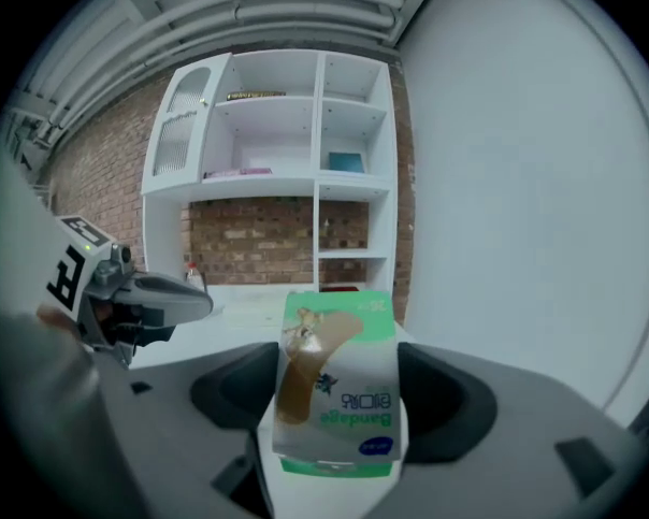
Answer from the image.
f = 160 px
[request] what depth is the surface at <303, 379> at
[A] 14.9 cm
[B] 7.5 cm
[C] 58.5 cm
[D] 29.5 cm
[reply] B
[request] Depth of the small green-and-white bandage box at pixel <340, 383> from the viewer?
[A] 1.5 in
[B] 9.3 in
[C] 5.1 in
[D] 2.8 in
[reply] D
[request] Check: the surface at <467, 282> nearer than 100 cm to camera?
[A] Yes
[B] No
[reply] A
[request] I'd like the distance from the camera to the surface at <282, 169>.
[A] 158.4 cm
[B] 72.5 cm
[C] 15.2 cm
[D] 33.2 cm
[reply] B
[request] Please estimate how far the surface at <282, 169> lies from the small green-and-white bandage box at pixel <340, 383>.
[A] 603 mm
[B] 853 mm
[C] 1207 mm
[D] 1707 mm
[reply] B
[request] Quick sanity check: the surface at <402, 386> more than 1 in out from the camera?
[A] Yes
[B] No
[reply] A
